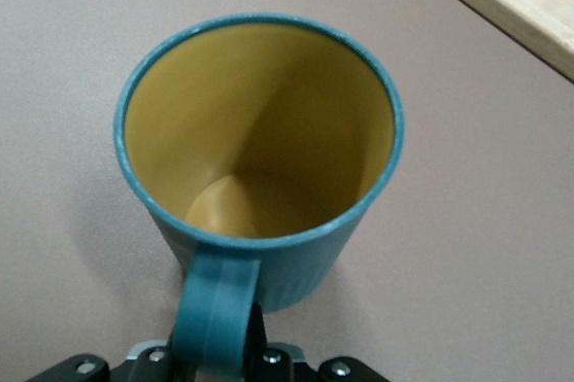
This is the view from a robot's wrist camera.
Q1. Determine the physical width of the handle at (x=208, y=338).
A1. 0.7 inches

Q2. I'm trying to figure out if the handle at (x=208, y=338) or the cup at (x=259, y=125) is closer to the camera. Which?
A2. the handle

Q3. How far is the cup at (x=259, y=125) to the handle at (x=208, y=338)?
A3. 3.9 inches

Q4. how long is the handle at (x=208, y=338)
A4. 1.2 inches

